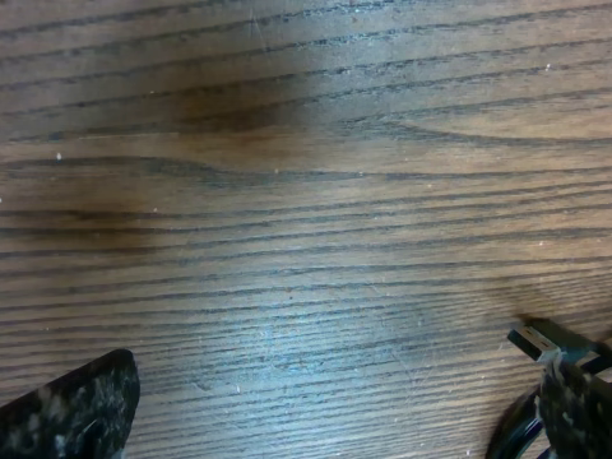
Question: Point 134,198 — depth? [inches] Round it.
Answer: Looks like 5 inches.

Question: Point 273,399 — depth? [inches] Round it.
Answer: Looks like 6 inches.

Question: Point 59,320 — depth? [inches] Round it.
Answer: Looks like 5 inches.

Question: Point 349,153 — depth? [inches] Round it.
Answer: Looks like 5 inches.

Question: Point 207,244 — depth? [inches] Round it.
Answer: Looks like 5 inches.

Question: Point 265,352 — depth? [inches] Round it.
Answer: Looks like 5 inches.

